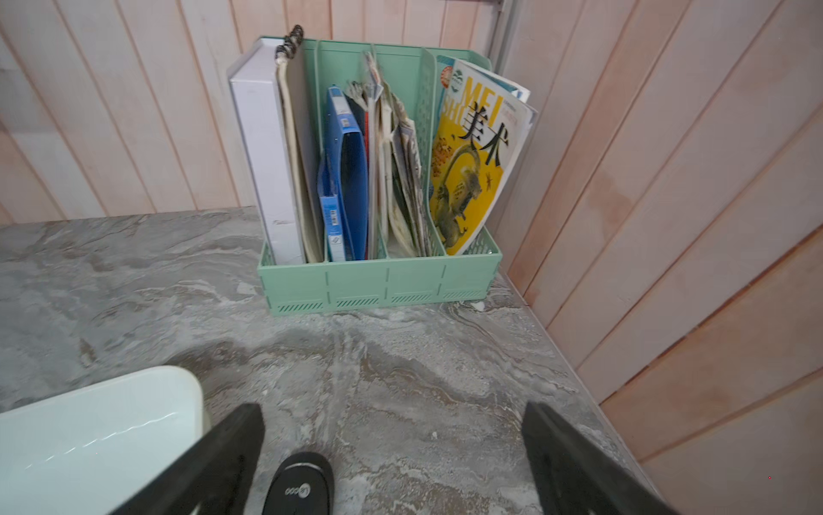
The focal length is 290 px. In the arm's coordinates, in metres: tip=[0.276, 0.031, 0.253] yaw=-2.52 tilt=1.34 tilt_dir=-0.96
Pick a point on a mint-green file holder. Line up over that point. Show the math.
Mint-green file holder: at (378, 283)
Going straight down, the gripper lands: below the image
Error right in the image ≈ -0.018 m
Error up in the image ≈ 0.239 m
Image right, in the arm's axes = (cos(yaw), sin(yaw)) = (cos(-2.52), sin(-2.52)) = (-0.813, -0.582)
Image up, in the arm's axes = (-sin(yaw), cos(yaw)) = (0.582, -0.813)
Move = error right × image right + error up × image up = -0.018 × (-0.813, -0.582) + 0.239 × (0.582, -0.813) = (0.154, -0.184) m
New position = tip + move = (0.276, 0.031) + (0.154, -0.184) = (0.430, -0.153) m
Length of the move = √(0.154² + (-0.184)²) = 0.240 m
Lined up before the move (within 0.02 m)? 0.240 ≥ 0.02, so no
